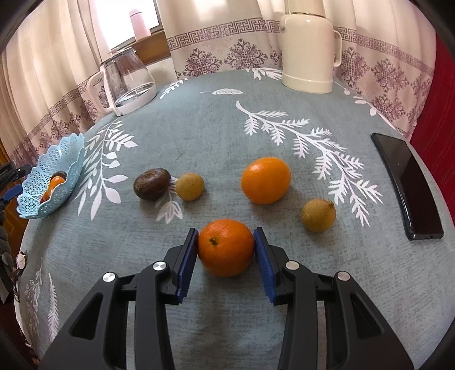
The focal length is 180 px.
If the arm drove the camera straight at either of the orange at (226, 244) or the dark round fruit at (152, 184) at the same speed, which would leave less time to stop before impact?
the orange
If a person described the dark round fruit at (152, 184) as being to the left of the orange at (226, 244) here, did they make an error?
no
Subtracting the camera distance of the dark round fruit at (152, 184) from that of the orange at (226, 244), is the result negative or positive?
negative
To bring the dark round fruit at (152, 184) into the middle of the view after focusing on the orange at (226, 244), should I tell the operator to pan right or left?
left
